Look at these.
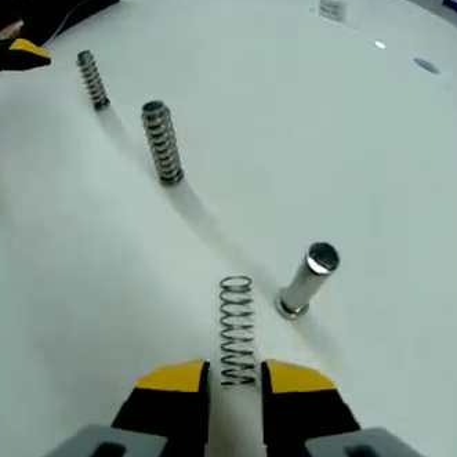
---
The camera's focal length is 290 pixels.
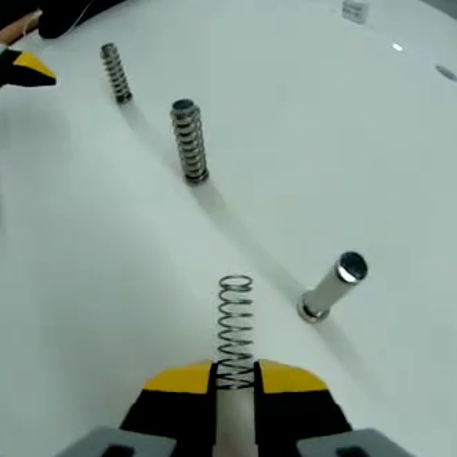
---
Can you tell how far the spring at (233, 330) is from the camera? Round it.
14cm
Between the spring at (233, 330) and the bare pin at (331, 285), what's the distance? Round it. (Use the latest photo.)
6cm
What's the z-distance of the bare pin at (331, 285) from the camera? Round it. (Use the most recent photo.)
10cm
